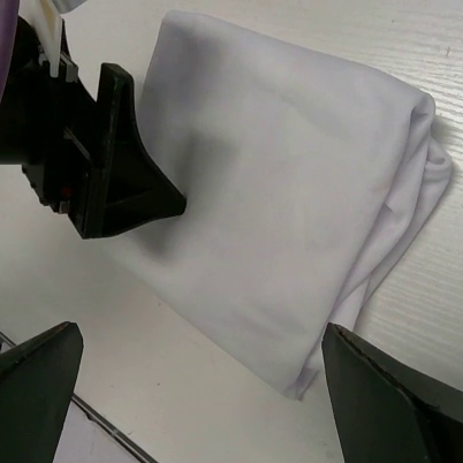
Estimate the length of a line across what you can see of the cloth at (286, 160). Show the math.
Physical size ≈ 20.7 cm
Edges: (227, 351), (320, 53)
Size in pixels = √((320 − 227)² + (351 − 53)²) = 312 px
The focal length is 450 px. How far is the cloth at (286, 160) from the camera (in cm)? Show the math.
Distance from the camera = focal length × physical size / size in pixels = 450 × 20.7 / 312 = 29.9 cm
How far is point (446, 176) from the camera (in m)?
0.249
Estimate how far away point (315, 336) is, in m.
0.287
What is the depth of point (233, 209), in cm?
31.1
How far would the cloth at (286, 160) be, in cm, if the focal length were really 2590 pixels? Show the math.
Distance from the camera = focal length × physical size / size in pixels = 2590 × 20.7 / 312 = 171.8 cm
